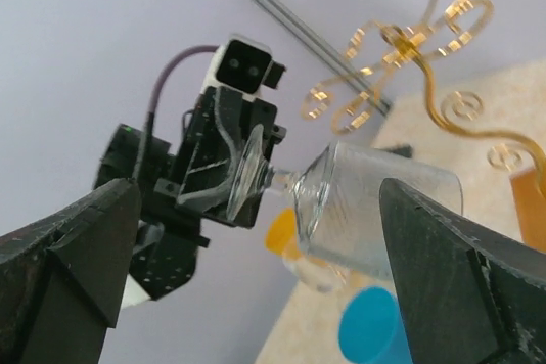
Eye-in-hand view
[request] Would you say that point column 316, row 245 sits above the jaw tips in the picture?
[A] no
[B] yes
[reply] A
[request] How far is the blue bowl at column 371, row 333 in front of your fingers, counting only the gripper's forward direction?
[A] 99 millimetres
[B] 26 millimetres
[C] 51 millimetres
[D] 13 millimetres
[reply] C
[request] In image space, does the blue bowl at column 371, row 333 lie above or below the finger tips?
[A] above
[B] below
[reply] B
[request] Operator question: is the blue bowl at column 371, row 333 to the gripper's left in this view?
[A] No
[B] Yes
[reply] A
